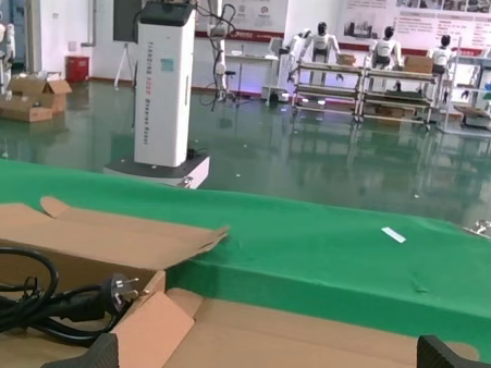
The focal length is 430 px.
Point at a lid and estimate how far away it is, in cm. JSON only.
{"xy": [115, 238], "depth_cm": 57.4}
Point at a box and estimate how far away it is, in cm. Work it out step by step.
Pixel: (415, 64)
Edges: (405, 62), (433, 66)
Apparent size = sqrt((433 - 405)^2 + (66 - 62)^2) = 28 px
Real size ≈ 36.1 cm
Distance from the camera = focal length * real size / apparent size = 430 * 36.1 / 28 = 554.4 cm
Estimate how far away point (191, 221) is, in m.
0.688
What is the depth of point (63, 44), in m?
6.603
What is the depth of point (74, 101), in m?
5.782
